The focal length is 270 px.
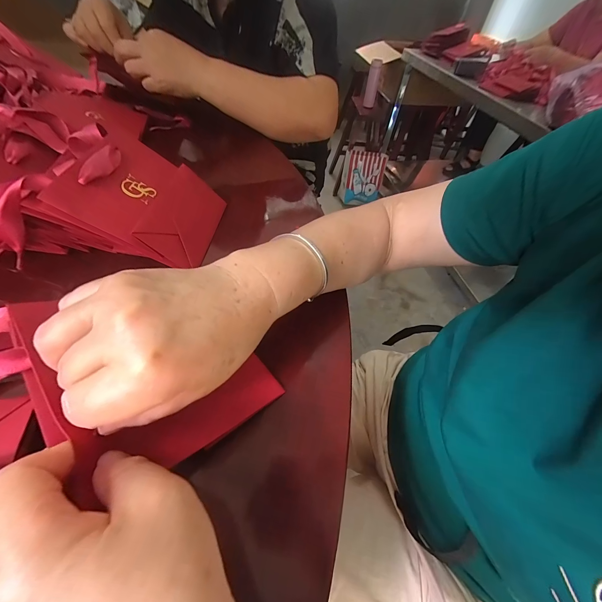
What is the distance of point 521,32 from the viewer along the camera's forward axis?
1728mm

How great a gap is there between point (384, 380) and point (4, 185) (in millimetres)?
506

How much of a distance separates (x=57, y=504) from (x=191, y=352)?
7.1 cm

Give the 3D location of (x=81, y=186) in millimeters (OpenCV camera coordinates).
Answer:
(-207, -108, 259)

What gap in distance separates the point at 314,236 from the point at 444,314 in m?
1.439

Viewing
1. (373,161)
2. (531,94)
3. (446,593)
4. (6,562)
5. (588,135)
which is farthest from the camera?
(373,161)

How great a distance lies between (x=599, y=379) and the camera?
0.162m

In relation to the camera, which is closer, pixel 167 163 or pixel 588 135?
pixel 588 135

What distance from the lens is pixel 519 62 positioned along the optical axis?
1420mm

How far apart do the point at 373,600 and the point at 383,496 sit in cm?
10.6

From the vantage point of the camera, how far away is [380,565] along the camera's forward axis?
29.0 cm

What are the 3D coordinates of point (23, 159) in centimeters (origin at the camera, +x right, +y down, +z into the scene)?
(-27.2, -13.9, 26.9)

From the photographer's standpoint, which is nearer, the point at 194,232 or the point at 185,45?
the point at 194,232

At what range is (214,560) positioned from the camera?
0.111m

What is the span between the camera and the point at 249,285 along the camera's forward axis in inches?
6.48

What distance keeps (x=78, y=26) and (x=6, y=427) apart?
619 mm

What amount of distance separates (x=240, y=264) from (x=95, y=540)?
13.7 centimetres

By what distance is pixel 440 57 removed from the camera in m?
1.696

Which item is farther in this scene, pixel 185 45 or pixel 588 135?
pixel 185 45

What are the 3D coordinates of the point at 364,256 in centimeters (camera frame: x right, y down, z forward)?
(5.7, -4.0, 24.6)

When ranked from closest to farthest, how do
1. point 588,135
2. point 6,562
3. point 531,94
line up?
point 6,562, point 588,135, point 531,94

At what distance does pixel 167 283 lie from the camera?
0.140 meters

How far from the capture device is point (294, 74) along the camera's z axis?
1.665 ft
